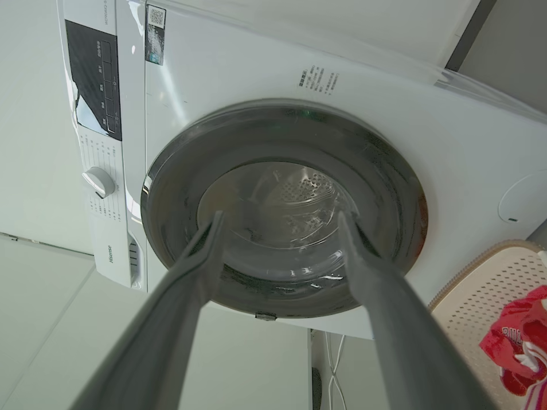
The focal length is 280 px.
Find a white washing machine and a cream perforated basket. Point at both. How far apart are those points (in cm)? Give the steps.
White washing machine: pixel (266, 129), depth ≈ 37.4 cm
Cream perforated basket: pixel (516, 267), depth ≈ 46.2 cm
Difference in the image plane ≈ 46.5 cm
Depth difference = 46.2 − 37.4 = 8.8 cm
Straight-line distance = √(difference in the image plane² + depth difference²) = √(46.5² + 8.8²) = 47.3 cm
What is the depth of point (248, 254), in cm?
62.3
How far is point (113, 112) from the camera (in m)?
0.420
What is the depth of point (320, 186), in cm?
52.5
